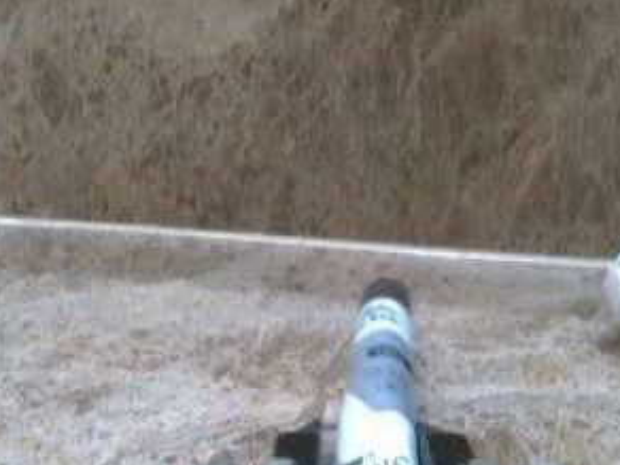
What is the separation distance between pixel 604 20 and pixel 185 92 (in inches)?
7.92

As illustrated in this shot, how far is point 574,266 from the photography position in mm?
333

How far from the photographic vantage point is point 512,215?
1.108ft

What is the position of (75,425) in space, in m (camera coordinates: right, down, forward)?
(-0.081, 0.050, 0.240)

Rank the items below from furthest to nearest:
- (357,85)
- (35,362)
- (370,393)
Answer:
(357,85) > (35,362) > (370,393)

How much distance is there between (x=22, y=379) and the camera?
0.867ft

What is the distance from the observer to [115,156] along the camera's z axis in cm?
36.5

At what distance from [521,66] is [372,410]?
0.557 ft

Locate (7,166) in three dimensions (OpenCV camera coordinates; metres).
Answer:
(-0.163, -0.026, 0.377)

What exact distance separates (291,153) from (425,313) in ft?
0.310

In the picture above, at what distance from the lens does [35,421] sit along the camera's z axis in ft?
0.798

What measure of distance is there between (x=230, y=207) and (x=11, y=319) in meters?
0.112

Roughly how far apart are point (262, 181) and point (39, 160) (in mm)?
122

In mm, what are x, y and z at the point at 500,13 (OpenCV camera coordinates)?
(87, -75, 315)

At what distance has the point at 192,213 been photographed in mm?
365

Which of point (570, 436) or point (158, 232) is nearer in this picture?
point (570, 436)

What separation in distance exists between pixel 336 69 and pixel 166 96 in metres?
0.087

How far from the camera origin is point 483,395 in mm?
251

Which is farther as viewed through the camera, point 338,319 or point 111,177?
point 111,177

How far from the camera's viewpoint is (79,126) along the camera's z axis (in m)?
0.364

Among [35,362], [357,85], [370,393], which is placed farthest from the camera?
[357,85]

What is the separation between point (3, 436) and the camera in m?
0.236
